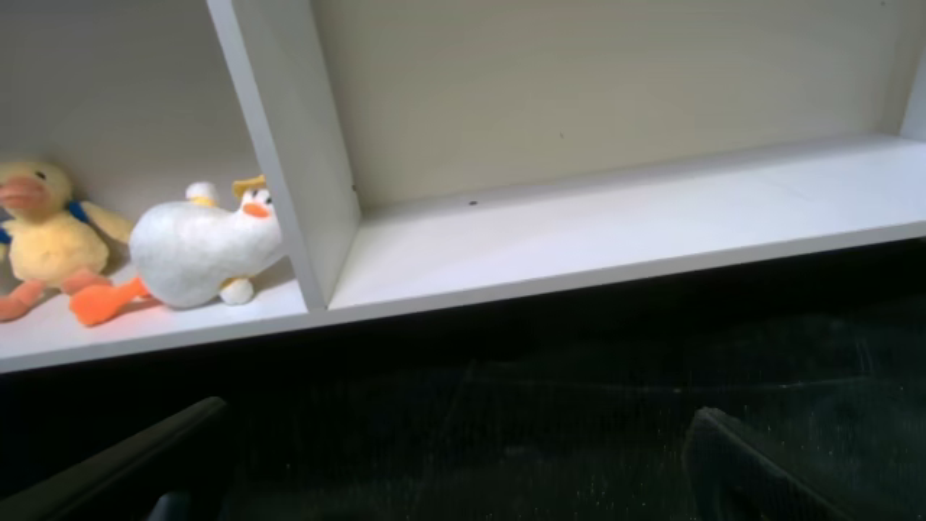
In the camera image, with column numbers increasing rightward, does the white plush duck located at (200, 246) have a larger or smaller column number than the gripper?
smaller
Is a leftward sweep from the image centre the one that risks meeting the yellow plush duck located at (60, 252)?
yes
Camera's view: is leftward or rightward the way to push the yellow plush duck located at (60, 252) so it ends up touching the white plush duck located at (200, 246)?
rightward
